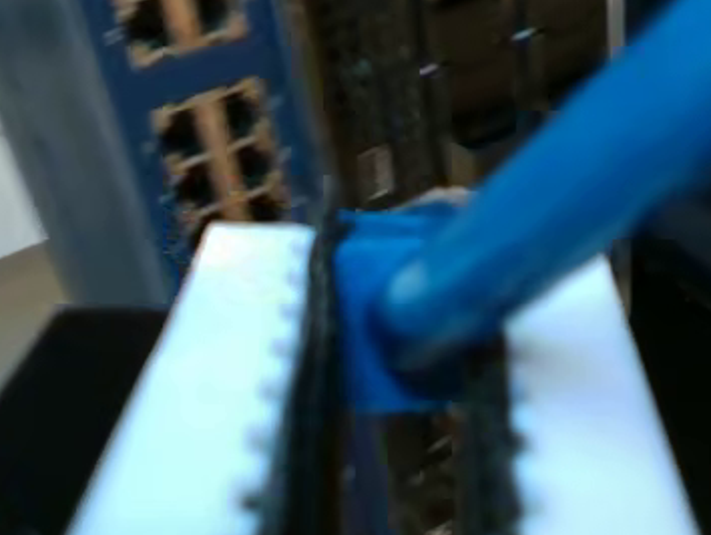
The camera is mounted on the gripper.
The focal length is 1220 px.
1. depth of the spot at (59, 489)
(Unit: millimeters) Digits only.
77
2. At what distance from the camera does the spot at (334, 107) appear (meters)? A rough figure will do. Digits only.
0.28
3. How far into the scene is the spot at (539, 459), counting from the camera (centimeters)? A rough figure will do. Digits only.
8
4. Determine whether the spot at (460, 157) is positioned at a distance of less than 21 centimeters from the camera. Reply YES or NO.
NO.
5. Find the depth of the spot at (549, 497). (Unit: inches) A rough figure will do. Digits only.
3
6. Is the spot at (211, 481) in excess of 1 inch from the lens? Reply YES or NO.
YES.
